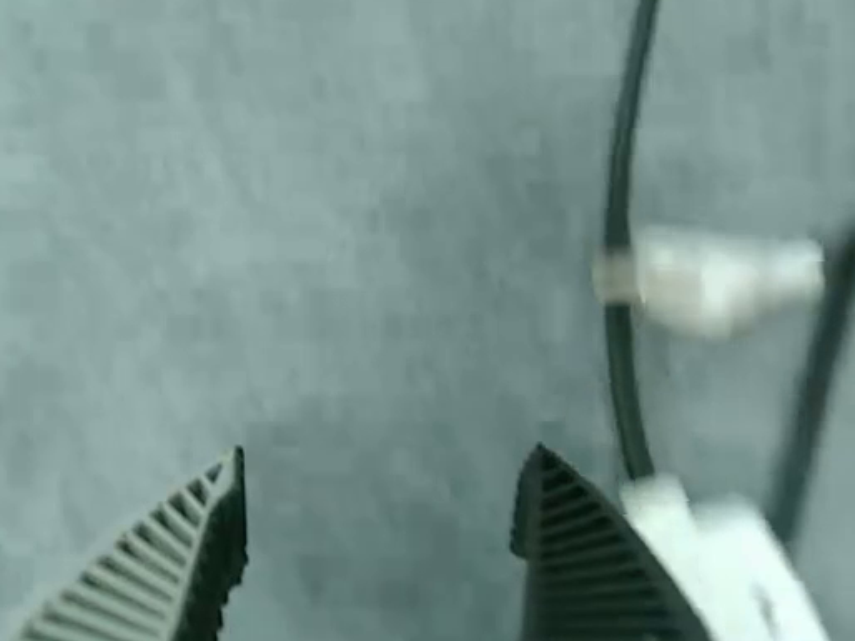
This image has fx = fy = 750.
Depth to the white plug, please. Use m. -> 0.152 m.
